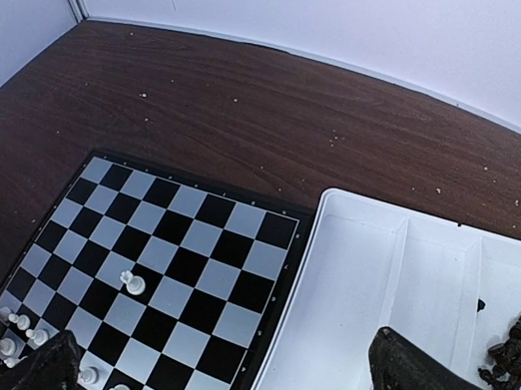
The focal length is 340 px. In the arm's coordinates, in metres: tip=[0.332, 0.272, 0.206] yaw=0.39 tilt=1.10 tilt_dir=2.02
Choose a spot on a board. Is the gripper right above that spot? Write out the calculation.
Board: pixel (217, 250)
Where the gripper would land: (255, 384)
Offset right in the picture ≈ -0.031 m
Offset up in the picture ≈ 0.123 m
Picture right, in the arm's axes = (cos(yaw), sin(yaw)) = (cos(0.39), sin(0.39)) = (0.925, 0.380)
Picture up, in the arm's axes = (-sin(yaw), cos(yaw)) = (-0.380, 0.925)
Move = offset right × picture right + offset up × picture up = -0.031 × (0.925, 0.380) + 0.123 × (-0.380, 0.925) = (-0.075, 0.102) m
New position = tip + move = (0.332, 0.272) + (-0.075, 0.102) = (0.257, 0.374) m
Distance to move = √((-0.075)² + 0.102²) = 0.127 m
Lined up (within 0.02 m)? 0.127 ≥ 0.02, so no
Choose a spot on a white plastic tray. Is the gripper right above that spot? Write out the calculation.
White plastic tray: pixel (400, 268)
Where the gripper would land: (255, 384)
Offset right in the picture ≈ 0.129 m
Offset up in the picture ≈ 0.081 m
Picture right, in the arm's axes = (cos(yaw), sin(yaw)) = (cos(0.39), sin(0.39)) = (0.925, 0.380)
Picture up, in the arm's axes = (-sin(yaw), cos(yaw)) = (-0.380, 0.925)
Move = offset right × picture right + offset up × picture up = 0.129 × (0.925, 0.380) + 0.081 × (-0.380, 0.925) = (0.089, 0.124) m
New position = tip + move = (0.332, 0.272) + (0.089, 0.124) = (0.421, 0.396) m
Distance to move = √(0.089² + 0.124²) = 0.153 m
Lined up (within 0.02 m)? 0.153 ≥ 0.02, so no
